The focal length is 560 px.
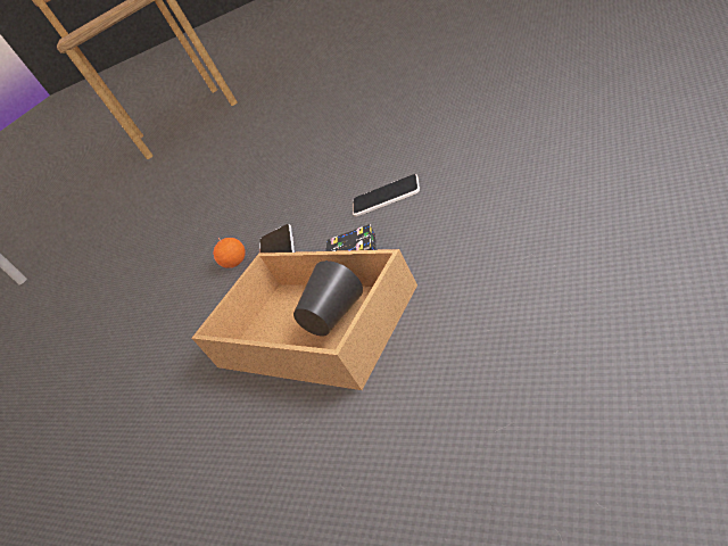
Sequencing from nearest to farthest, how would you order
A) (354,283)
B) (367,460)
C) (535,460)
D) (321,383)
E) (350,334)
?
1. (535,460)
2. (367,460)
3. (350,334)
4. (321,383)
5. (354,283)

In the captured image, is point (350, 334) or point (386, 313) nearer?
point (350, 334)

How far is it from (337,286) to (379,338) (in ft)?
0.350

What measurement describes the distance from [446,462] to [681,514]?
0.228 m

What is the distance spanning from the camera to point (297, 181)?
1358mm

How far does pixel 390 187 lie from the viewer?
1119 mm

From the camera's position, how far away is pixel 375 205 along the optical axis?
42.93 inches

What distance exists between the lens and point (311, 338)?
87.7 centimetres

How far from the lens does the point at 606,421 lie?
0.573 meters

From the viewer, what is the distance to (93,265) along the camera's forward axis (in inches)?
60.01

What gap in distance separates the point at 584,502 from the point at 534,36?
1.206 metres

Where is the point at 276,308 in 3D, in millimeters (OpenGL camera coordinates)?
(-153, -63, -980)

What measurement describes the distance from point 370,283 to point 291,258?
0.148 metres

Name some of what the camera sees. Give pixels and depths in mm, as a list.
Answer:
- phone (386, 195): 1103 mm
- cup (327, 297): 822 mm

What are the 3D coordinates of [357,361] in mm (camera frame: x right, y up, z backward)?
(-8, -117, -744)

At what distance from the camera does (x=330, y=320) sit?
2.688 ft

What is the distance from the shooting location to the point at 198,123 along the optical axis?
2180mm

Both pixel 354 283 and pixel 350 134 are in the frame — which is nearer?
pixel 354 283
